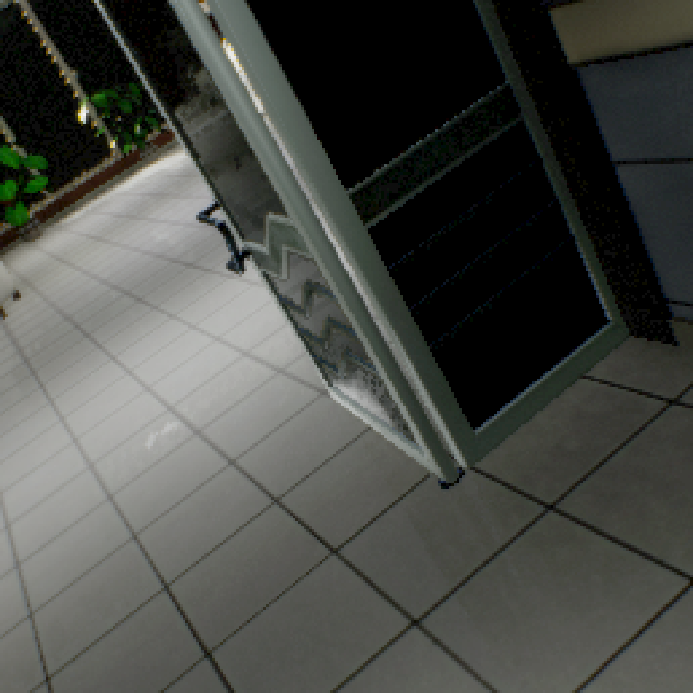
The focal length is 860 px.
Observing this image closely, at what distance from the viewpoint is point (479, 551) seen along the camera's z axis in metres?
2.41

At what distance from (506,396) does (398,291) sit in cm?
56

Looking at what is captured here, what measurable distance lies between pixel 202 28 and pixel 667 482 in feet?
5.47

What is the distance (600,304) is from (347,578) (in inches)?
48.8

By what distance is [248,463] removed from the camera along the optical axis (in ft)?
11.6

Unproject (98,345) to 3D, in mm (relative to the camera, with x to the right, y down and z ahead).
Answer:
(-1869, 5, 6293)

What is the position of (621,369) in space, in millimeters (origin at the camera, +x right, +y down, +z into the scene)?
(878, 82, 2835)

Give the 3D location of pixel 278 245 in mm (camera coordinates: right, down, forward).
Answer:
(-235, -321, 2806)

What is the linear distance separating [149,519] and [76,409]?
195cm

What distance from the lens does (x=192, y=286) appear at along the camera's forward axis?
6395 mm

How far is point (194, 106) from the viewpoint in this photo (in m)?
2.70

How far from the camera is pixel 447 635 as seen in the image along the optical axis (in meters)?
2.20

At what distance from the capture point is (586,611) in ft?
6.75

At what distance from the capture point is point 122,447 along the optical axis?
4.35m

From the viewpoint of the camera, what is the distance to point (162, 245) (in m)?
8.21

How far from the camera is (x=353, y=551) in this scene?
2681 millimetres

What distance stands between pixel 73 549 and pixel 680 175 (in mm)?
2772
